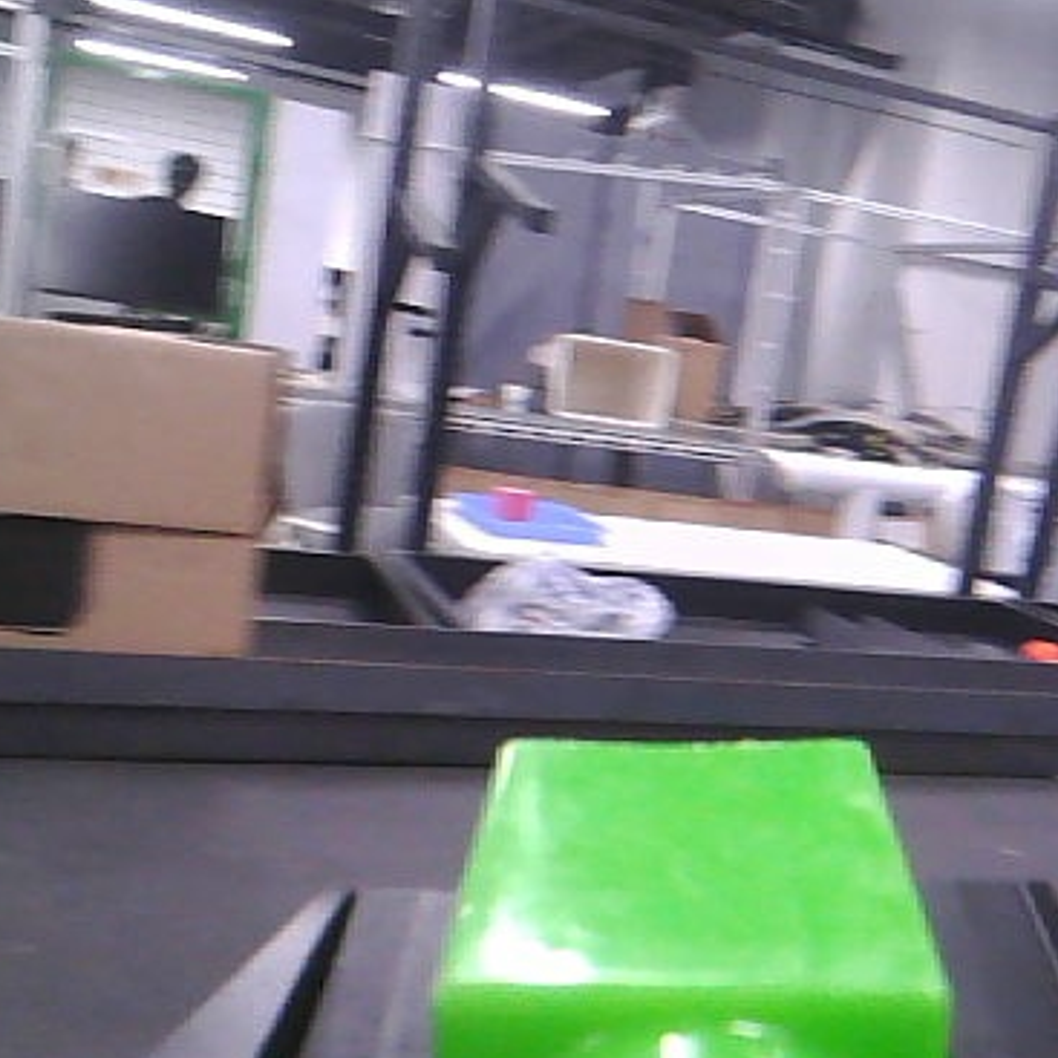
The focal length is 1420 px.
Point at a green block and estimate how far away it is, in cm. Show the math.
Pixel: (696, 990)
Edges: (436, 1034), (947, 1034)
Size in pixels = 947 - 436 = 511 px
Real size ~ 3.4 cm
Distance = focal length * real size / size in pixels = 1420 * 3.4 / 511 = 9.4 cm
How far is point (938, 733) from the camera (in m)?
1.244
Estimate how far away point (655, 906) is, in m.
0.103
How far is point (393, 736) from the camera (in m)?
1.088
